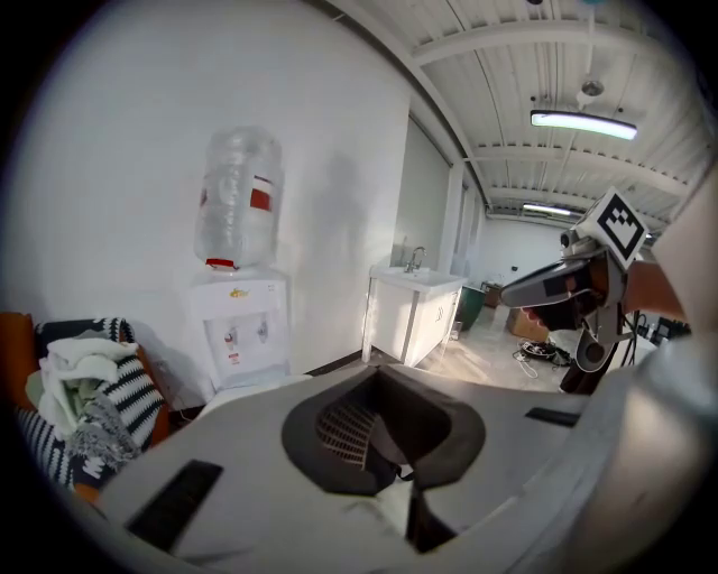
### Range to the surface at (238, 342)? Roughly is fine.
around 0.47 metres

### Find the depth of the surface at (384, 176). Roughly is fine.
around 1.16 metres

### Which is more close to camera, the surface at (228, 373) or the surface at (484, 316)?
the surface at (228, 373)

